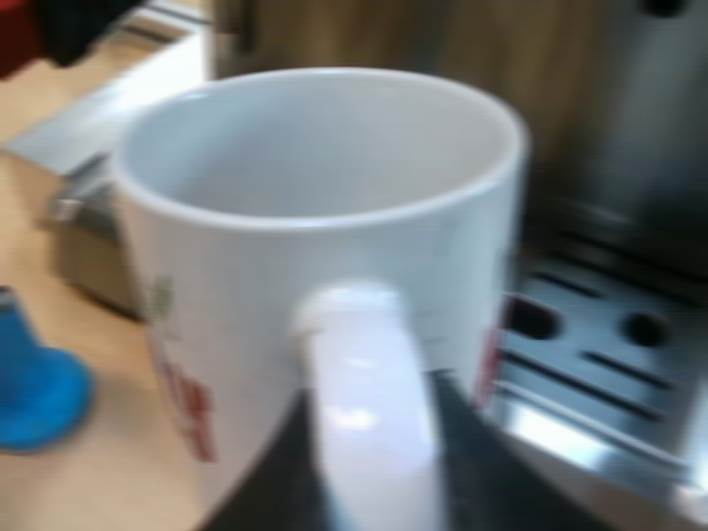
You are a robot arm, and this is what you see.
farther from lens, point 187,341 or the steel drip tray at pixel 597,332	the steel drip tray at pixel 597,332
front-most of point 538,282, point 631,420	point 631,420
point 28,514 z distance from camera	11 inches
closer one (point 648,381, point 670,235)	point 648,381
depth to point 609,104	11 inches
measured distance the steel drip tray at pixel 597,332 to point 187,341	8 inches
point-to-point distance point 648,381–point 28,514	10 inches
